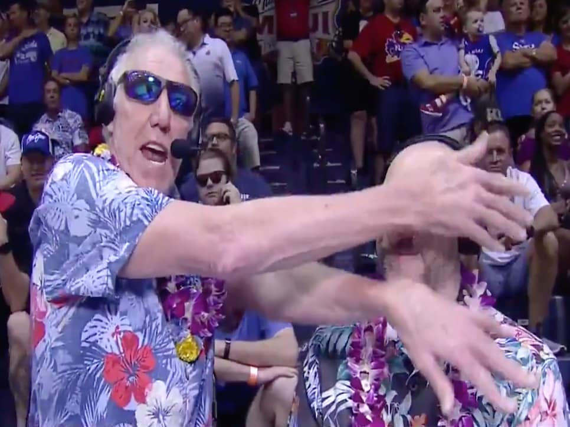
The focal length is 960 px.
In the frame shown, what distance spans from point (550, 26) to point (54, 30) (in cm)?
290

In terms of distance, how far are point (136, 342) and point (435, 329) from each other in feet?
1.44

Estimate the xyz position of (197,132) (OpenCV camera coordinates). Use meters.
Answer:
(-0.14, -0.13, 1.58)

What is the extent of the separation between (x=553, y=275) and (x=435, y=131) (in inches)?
40.6

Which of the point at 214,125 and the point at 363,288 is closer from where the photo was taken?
the point at 363,288

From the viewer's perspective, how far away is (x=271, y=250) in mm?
1176

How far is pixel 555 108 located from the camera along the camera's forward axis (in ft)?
15.6

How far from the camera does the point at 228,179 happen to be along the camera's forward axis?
3.20 metres

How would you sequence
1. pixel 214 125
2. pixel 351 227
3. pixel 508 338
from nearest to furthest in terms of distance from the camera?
1. pixel 351 227
2. pixel 508 338
3. pixel 214 125

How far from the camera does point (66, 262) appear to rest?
51.2 inches

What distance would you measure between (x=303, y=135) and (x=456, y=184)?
5.29 metres

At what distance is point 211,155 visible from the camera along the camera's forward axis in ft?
10.5

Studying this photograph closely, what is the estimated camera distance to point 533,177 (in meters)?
4.18

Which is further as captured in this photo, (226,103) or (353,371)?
(226,103)

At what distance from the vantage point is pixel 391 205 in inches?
43.9

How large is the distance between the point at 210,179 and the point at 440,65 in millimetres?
2014

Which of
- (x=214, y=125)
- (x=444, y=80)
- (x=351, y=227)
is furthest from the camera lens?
(x=444, y=80)

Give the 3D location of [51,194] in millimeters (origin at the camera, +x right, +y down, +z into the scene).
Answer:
(-318, -27, 1315)

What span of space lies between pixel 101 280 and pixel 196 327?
0.58 feet

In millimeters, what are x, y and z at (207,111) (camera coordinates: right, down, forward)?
(-324, -430, 4059)

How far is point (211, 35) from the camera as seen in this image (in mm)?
5547

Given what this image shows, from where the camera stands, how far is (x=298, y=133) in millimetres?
6449

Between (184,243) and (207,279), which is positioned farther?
(207,279)
